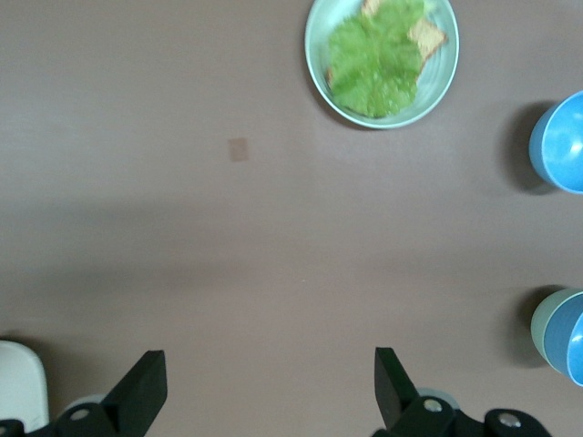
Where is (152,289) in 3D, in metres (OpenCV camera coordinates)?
(-0.194, 0.091, 0.480)

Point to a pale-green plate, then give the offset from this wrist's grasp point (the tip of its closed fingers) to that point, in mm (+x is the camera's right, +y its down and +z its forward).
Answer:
[319,55], offset (42, -273, 279)

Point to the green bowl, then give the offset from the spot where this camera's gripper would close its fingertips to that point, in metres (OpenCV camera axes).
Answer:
(542, 319), offset (0.370, 0.078, 0.343)

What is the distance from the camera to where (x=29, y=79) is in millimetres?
426

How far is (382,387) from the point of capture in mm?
135

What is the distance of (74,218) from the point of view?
1.496 feet

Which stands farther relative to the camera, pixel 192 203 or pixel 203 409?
pixel 203 409

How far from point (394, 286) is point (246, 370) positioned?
9.84 inches

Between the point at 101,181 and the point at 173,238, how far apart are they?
0.116 meters

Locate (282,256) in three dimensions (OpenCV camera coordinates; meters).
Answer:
(-0.016, 0.047, 0.493)

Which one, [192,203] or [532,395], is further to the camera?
[532,395]

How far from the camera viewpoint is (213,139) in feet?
1.505

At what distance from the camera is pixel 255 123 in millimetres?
461

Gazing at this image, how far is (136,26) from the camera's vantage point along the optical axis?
0.429 m

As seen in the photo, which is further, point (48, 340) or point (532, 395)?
point (532, 395)

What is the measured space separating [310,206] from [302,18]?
241 mm

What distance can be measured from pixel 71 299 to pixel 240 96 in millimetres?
354

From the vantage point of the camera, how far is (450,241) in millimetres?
516

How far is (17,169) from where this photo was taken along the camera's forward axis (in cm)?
44.0
